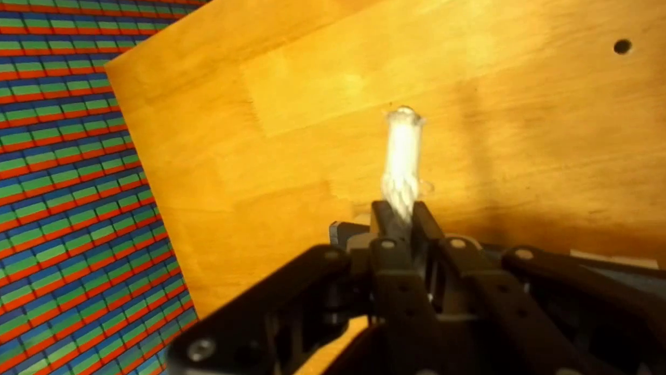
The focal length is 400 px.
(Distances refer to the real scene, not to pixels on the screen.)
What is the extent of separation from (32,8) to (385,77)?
0.722 m

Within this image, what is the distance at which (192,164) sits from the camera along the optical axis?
0.473m

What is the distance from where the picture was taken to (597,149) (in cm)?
27.7

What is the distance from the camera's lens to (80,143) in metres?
0.729

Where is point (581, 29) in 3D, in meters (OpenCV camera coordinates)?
(0.163, -0.104, 0.262)

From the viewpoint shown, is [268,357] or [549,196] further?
[549,196]

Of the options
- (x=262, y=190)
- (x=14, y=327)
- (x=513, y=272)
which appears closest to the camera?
(x=513, y=272)

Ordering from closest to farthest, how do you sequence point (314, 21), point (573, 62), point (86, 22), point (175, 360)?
point (175, 360), point (573, 62), point (314, 21), point (86, 22)

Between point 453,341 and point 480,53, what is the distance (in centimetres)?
26.0

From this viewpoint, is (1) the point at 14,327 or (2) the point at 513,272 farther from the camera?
(1) the point at 14,327

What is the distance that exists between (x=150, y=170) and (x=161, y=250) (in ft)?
1.206

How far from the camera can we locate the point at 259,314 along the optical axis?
94mm

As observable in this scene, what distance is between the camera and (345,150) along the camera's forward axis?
0.372 meters

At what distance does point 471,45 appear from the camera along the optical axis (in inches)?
11.64

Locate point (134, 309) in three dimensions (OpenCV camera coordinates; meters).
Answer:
(-0.380, 0.233, 0.758)

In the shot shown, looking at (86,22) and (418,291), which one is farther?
(86,22)

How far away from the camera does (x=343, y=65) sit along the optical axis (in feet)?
1.140

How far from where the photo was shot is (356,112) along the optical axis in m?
0.355

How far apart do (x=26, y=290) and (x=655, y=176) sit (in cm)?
80.3

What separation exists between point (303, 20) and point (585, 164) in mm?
254

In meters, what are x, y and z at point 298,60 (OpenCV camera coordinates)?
(-0.032, -0.117, 0.366)

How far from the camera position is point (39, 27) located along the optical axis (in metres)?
0.706

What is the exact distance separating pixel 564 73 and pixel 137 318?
31.15 inches
